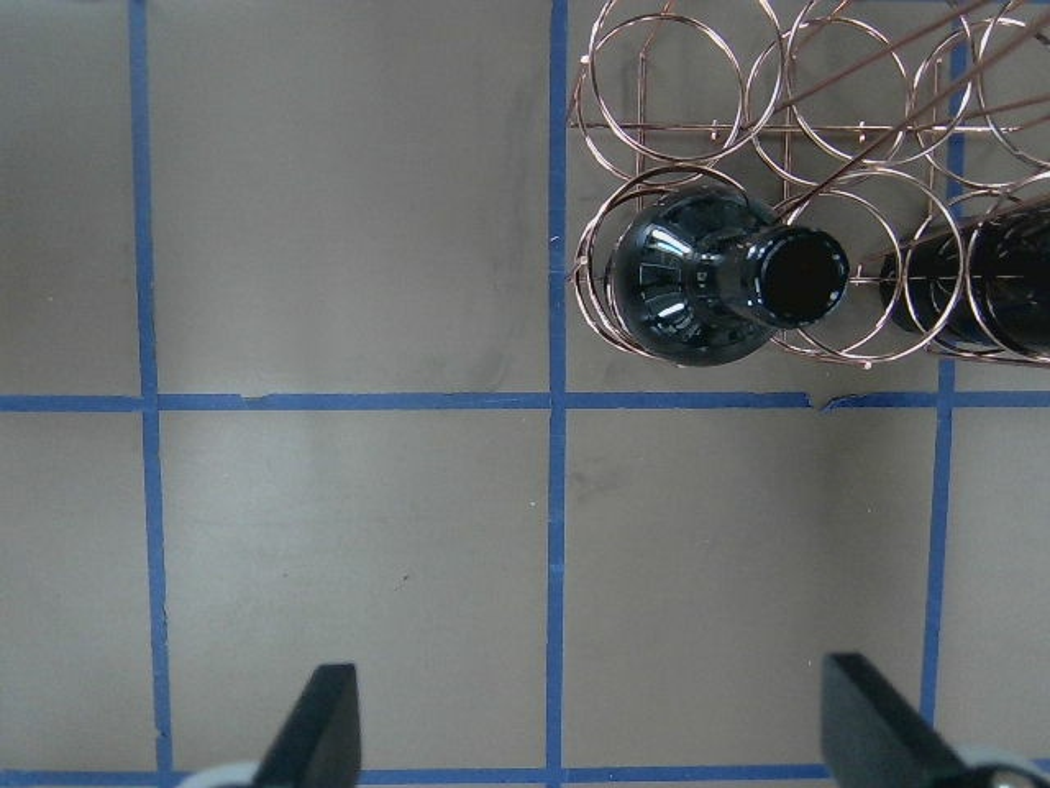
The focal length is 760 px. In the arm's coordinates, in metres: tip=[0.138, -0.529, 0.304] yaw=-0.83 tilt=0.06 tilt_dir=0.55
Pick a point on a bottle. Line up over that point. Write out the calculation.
Bottle: at (709, 274)
Where the gripper would land: (544, 472)
Gap right in the image ≈ 0.051 m
Gap up in the image ≈ 0.094 m
Image right, in the arm's axes = (cos(yaw), sin(yaw)) = (cos(-0.83), sin(-0.83)) = (0.675, -0.738)
Image up, in the arm's axes = (-sin(yaw), cos(yaw)) = (0.738, 0.675)
Move = gap right * image right + gap up * image up = 0.051 * (0.675, -0.738) + 0.094 * (0.738, 0.675) = (0.104, 0.026) m
New position = tip + move = (0.138, -0.529) + (0.104, 0.026) = (0.242, -0.503) m
Distance to move = sqrt(0.104^2 + 0.026^2) = 0.107 m
Lined up before moving (within 0.02 m)? 0.107 >= 0.02, so no
